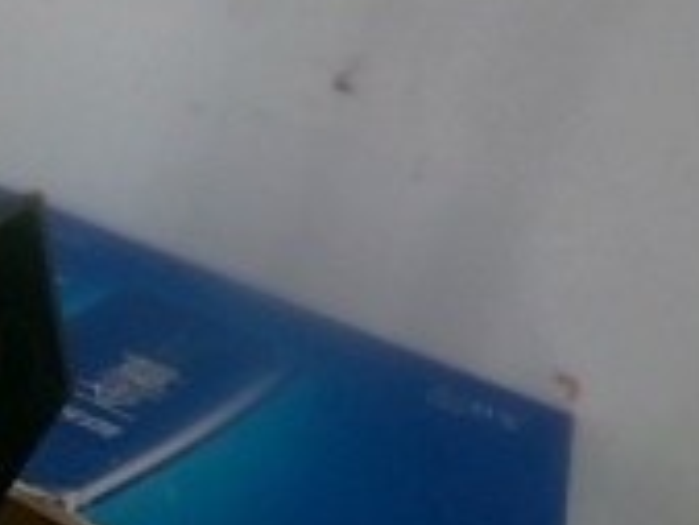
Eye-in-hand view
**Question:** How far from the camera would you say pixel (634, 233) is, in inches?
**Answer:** 12.0

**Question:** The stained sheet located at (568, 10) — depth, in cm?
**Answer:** 29.3

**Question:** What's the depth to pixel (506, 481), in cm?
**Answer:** 26.3

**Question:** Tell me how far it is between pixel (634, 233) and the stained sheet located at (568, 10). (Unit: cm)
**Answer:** 8.0

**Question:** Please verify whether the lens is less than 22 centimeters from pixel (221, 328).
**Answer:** No

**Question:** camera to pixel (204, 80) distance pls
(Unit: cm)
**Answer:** 33.3

